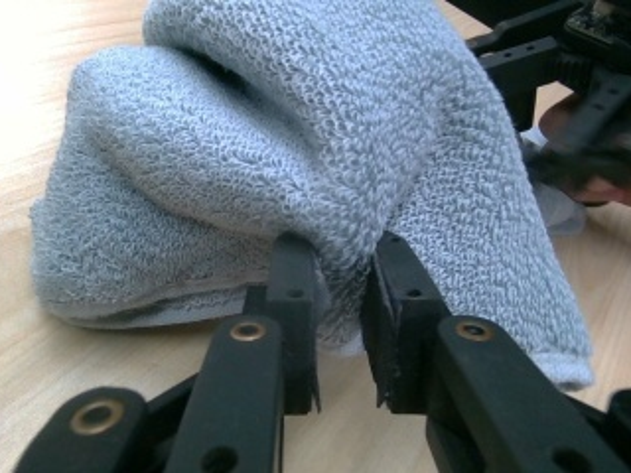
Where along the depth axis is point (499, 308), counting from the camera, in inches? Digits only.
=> 4.3
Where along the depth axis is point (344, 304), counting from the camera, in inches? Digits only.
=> 4.1
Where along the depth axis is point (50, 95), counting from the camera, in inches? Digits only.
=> 7.8
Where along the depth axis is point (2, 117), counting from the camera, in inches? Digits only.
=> 7.0
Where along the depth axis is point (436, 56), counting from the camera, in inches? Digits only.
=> 4.0
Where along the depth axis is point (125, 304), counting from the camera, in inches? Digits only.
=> 4.3
